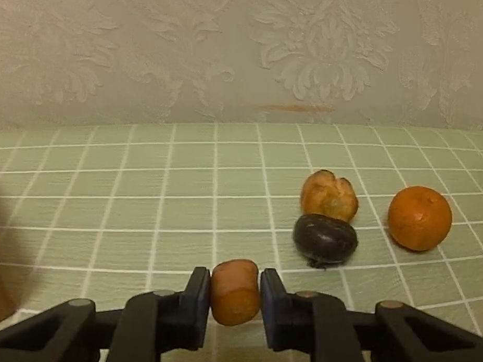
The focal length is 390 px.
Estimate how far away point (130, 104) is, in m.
0.373
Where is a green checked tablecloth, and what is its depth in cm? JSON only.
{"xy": [142, 207], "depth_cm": 26.7}
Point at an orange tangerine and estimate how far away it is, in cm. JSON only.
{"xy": [419, 218], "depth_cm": 22.0}
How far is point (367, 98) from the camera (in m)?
0.381
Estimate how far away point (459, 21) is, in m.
0.329
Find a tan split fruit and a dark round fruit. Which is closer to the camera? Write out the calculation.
Tan split fruit: pixel (330, 195), depth ~ 23.5 cm
Dark round fruit: pixel (325, 240), depth ~ 21.0 cm
Compare the depths: 21.0 < 23.5
Answer: dark round fruit
